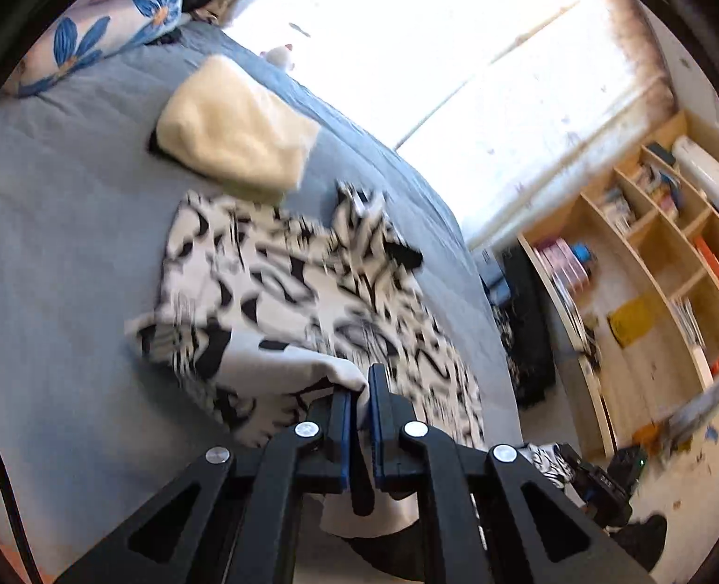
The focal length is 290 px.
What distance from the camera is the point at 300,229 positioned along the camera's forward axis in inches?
17.73

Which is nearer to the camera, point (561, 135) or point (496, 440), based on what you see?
point (496, 440)

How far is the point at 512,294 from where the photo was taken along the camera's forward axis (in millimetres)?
1317

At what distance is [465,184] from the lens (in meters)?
1.398

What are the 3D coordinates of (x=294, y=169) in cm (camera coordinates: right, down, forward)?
(-10.4, -19.9, 42.6)

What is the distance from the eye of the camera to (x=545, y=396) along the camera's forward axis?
1.172 m

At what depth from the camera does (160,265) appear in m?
0.257

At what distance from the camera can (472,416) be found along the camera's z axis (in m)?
0.531

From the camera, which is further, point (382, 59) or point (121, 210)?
point (382, 59)

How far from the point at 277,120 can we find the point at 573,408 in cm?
156.6

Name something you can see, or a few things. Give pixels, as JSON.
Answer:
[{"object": "grey bed", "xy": [67, 227]}]

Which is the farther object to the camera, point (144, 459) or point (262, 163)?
point (262, 163)

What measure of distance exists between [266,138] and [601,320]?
1.541 meters

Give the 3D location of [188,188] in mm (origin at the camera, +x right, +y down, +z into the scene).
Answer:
(-249, -154, 345)

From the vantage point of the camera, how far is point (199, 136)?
334 mm

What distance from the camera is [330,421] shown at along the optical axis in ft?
0.272

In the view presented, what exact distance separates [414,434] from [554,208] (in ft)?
5.644

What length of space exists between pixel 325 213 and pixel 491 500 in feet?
1.840
